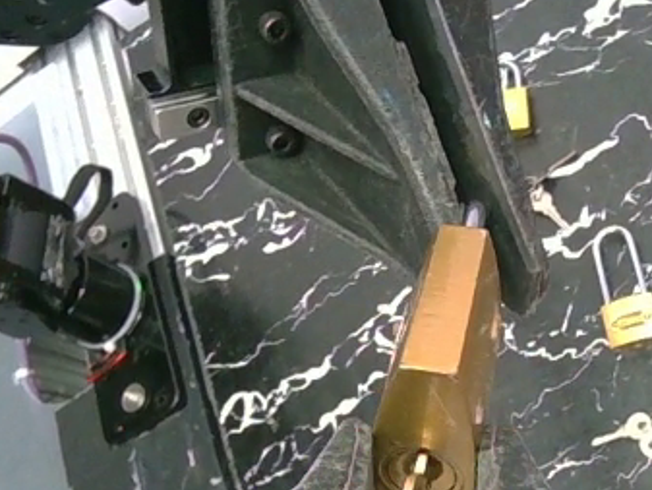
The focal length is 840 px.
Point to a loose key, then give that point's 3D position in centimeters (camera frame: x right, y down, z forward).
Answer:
[645, 432], at (16.8, 9.8, 41.6)

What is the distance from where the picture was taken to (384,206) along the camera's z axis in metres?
0.196

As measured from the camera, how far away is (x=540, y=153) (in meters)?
0.520

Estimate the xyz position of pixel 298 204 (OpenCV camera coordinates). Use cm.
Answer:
(-0.6, -0.9, 21.1)

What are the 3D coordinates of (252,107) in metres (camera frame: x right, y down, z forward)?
(-0.016, -0.032, 0.211)

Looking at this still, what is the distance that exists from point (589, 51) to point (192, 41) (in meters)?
0.381

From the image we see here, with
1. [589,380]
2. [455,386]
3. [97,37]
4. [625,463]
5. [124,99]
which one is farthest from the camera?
[97,37]

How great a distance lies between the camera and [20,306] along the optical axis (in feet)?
1.837

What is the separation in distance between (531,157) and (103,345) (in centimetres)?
33.6

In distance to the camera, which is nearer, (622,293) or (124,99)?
(622,293)

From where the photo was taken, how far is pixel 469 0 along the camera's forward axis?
0.592ft

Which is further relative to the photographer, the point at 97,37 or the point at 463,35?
the point at 97,37

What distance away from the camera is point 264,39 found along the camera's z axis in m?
0.201

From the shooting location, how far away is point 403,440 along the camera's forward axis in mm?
122

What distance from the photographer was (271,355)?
1.876ft

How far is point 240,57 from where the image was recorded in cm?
20.1

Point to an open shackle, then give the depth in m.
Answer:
(604, 262), 0.467 m

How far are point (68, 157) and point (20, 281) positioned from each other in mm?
247

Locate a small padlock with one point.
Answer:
[515, 103]

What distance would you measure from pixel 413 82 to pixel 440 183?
0.021 m
